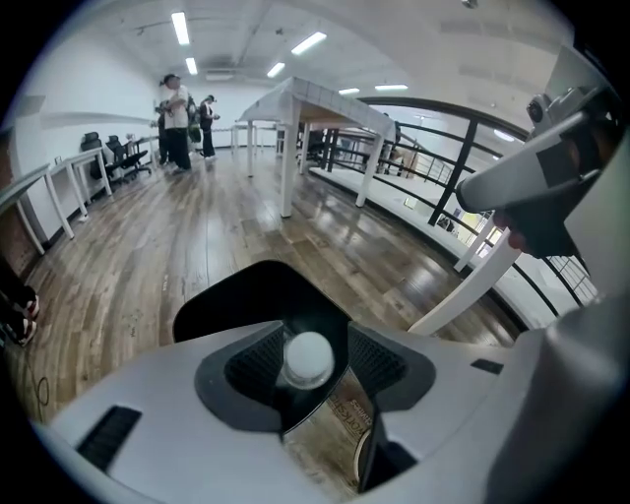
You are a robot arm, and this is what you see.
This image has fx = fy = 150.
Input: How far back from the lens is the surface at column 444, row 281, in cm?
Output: 69.2cm
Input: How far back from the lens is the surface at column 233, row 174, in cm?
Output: 159.1cm
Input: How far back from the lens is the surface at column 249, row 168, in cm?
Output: 150.7cm
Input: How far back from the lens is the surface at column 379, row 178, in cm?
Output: 128.8cm
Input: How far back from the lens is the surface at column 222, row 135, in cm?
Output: 400.0cm
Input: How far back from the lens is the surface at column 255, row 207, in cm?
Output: 98.4cm
